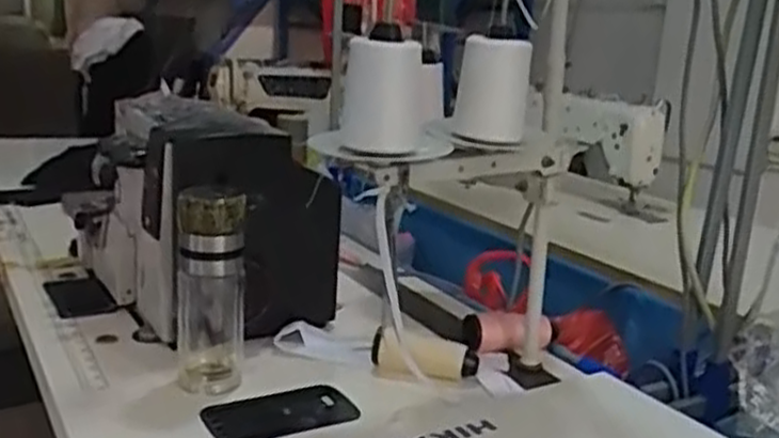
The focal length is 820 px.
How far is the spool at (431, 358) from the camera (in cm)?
88.0
